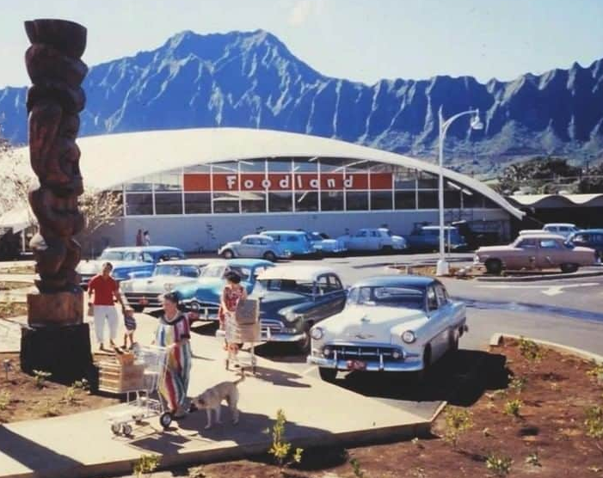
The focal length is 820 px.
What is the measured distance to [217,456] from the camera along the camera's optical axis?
27.3 ft

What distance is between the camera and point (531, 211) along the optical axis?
212ft

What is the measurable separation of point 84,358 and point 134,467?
18.0ft

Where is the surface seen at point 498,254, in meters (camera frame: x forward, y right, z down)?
(32.43, 7.59, 0.61)

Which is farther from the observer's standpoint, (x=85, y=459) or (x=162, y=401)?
(x=162, y=401)

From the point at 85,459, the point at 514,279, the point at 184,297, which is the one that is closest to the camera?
the point at 85,459

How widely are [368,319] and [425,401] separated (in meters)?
1.58

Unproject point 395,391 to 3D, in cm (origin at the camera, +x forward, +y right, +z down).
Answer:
(1197, 134, 219)

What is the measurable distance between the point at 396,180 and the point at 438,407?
147ft

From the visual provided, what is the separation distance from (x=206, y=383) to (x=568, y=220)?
5643 centimetres

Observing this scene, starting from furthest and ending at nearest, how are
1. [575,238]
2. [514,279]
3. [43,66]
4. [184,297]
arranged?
[575,238] > [514,279] > [184,297] > [43,66]

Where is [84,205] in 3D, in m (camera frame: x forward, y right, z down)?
(40.94, -10.92, -1.67)

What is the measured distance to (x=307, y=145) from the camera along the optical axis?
5471cm

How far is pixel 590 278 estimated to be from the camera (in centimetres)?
3044

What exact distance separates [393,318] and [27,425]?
18.3 ft

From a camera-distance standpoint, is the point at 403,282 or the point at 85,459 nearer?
the point at 85,459

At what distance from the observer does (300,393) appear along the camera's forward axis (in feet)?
36.7

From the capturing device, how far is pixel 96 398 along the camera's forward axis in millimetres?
10768

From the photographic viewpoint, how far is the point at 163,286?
66.4ft

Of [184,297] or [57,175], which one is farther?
[184,297]

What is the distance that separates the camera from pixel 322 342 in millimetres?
12386

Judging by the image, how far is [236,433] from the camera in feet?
29.7

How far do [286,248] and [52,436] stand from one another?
34107 mm
